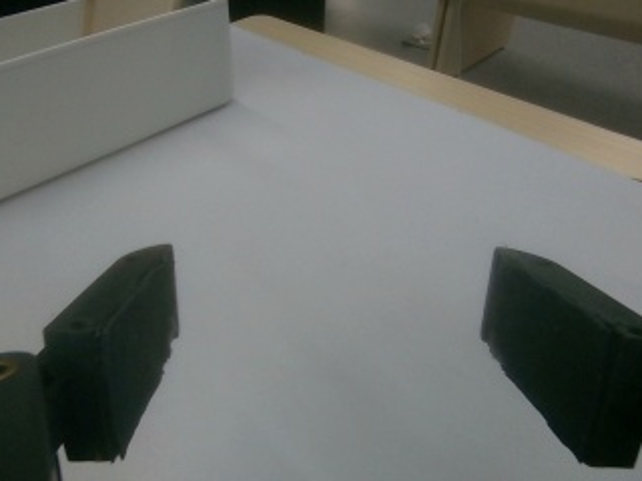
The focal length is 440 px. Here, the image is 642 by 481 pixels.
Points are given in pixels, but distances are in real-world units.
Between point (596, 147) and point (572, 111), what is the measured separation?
5.164 ft

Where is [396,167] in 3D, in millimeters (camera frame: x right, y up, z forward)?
(57, 57, 342)

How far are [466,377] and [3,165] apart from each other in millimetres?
330

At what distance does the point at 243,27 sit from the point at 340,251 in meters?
0.475

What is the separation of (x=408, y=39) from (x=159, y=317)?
2.442 meters

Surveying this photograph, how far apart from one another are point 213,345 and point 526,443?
155mm

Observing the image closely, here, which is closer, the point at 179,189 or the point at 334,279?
the point at 334,279

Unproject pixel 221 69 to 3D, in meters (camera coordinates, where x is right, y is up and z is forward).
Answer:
(-0.089, 0.152, 0.381)

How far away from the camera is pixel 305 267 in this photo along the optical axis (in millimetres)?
269

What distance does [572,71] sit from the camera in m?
1.978

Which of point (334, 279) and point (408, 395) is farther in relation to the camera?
point (334, 279)

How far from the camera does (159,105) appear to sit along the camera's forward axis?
354 mm

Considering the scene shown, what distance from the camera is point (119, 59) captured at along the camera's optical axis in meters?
0.311

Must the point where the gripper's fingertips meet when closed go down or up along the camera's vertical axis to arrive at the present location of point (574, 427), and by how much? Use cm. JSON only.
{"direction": "down", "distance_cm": 2.5}

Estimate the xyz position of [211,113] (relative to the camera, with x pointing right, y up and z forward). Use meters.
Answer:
(-0.102, 0.118, 0.399)

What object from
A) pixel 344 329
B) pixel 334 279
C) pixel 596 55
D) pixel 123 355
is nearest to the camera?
pixel 123 355

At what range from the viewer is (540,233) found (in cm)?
29.1

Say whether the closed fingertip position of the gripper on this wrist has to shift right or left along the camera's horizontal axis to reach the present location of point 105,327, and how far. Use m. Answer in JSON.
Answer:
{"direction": "left", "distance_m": 0.033}

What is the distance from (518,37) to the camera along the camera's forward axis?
223.8 centimetres

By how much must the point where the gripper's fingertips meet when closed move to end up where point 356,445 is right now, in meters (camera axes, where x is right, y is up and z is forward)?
(0.015, -0.085, 0.083)

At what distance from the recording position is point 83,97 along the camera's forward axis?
1.007 ft

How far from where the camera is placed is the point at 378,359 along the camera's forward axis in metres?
0.226

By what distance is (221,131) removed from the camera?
37.8 cm

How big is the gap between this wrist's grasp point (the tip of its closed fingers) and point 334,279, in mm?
151

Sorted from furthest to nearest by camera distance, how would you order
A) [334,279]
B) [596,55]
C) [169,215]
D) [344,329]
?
[596,55]
[169,215]
[334,279]
[344,329]

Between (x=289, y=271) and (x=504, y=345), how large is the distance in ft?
0.592

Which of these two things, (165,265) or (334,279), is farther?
(334,279)
